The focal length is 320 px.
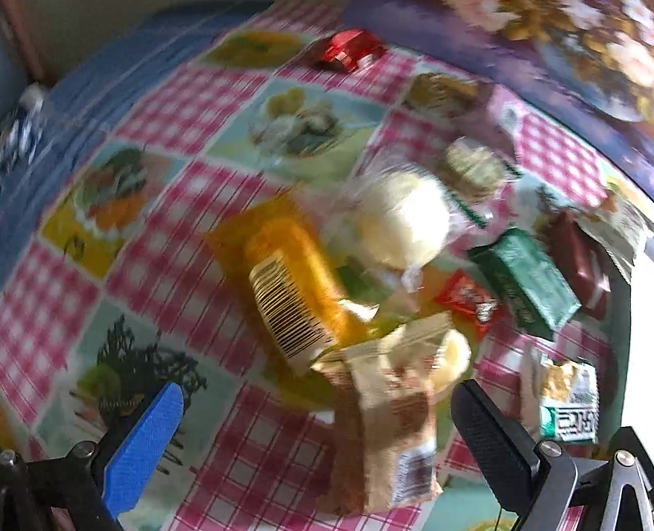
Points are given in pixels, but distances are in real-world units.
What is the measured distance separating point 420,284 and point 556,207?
164mm

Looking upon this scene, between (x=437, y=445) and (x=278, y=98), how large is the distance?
29.5cm

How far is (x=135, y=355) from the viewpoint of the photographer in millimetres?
162

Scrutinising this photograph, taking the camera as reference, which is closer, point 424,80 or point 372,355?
point 372,355

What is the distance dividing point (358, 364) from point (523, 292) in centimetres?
11.8

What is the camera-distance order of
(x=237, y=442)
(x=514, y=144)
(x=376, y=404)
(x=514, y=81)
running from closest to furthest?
(x=376, y=404), (x=237, y=442), (x=514, y=144), (x=514, y=81)

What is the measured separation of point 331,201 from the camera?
162mm

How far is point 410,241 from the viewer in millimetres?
160

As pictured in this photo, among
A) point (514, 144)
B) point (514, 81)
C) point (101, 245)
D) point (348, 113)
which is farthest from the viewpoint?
point (514, 81)

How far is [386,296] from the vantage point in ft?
0.552

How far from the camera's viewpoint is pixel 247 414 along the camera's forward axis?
0.152 m

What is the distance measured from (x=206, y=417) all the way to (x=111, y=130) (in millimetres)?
293

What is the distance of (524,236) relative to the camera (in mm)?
178

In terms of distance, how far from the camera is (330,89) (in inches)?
10.44

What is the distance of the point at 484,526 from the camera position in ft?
0.399

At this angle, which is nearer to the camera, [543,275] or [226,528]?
[226,528]

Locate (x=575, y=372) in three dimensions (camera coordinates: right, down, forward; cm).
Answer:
(15.1, 6.0, 13.8)

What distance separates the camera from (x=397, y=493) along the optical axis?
109mm

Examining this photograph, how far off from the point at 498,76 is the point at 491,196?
21.4 centimetres

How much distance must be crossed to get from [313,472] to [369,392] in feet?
0.243

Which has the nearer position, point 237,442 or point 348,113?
point 237,442

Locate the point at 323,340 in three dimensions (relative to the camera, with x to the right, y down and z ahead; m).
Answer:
(-0.001, 0.031, 0.127)

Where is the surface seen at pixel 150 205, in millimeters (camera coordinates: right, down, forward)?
(-131, -47, 207)
